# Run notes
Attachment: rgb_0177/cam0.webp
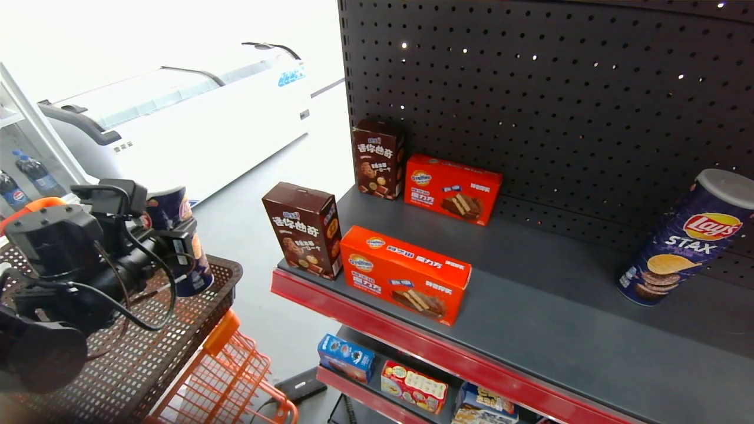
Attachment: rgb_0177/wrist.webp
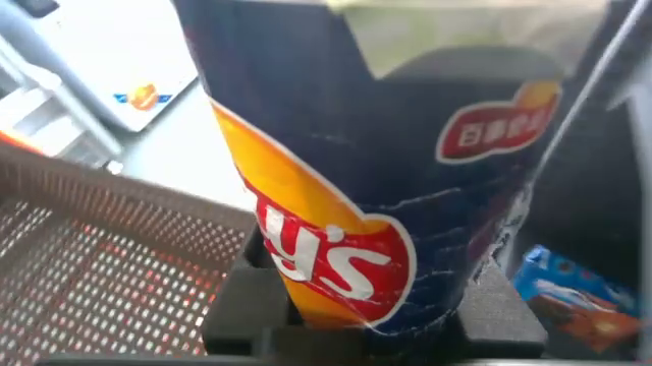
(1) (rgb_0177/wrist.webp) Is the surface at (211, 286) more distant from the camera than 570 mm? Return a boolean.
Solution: False
